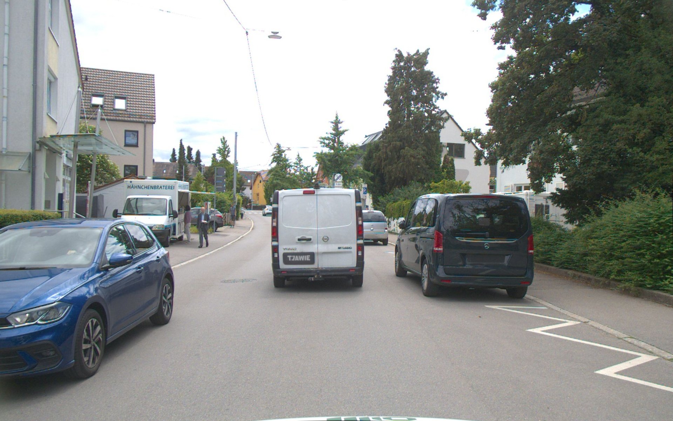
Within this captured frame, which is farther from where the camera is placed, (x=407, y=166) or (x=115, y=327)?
(x=407, y=166)

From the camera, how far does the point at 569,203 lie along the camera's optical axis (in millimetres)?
16946

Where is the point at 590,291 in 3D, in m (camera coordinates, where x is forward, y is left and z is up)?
(10.82, -4.74, -1.54)

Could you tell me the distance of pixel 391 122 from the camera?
45144mm

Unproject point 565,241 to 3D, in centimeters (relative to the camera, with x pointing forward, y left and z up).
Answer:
(1394, -551, -81)

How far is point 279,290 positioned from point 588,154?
7772mm

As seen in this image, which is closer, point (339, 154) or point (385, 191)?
point (339, 154)

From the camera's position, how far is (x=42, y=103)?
18521mm

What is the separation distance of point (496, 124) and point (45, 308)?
14.4 meters

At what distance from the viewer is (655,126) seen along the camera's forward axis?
13.1m

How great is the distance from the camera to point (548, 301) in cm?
989

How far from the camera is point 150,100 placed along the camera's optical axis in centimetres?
4969

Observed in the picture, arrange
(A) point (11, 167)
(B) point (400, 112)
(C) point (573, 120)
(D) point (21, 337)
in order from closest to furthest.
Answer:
(D) point (21, 337), (C) point (573, 120), (A) point (11, 167), (B) point (400, 112)

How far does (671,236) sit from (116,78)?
162ft

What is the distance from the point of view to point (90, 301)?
18.0ft

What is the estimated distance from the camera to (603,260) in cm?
1165

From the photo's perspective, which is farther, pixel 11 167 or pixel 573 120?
pixel 11 167

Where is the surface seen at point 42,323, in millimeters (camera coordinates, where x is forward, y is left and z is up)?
(5158, 2725, -1011)

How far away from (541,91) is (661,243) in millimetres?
5998

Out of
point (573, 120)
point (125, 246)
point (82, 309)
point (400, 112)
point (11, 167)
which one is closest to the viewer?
point (82, 309)

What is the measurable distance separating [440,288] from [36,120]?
14784 millimetres

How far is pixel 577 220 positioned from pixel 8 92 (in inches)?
716

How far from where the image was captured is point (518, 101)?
1615cm
